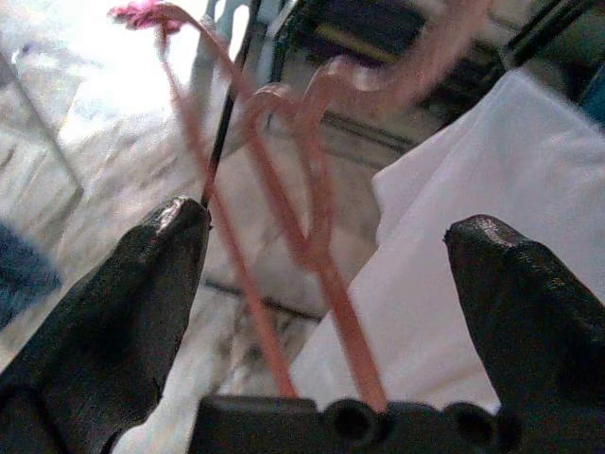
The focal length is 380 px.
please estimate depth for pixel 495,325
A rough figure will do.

8 centimetres

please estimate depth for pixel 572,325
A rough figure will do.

6 centimetres

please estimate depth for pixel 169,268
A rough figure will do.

7 centimetres

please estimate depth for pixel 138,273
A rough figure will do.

7 centimetres

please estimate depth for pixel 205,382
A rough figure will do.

72 centimetres

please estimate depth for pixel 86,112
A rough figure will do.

104 centimetres

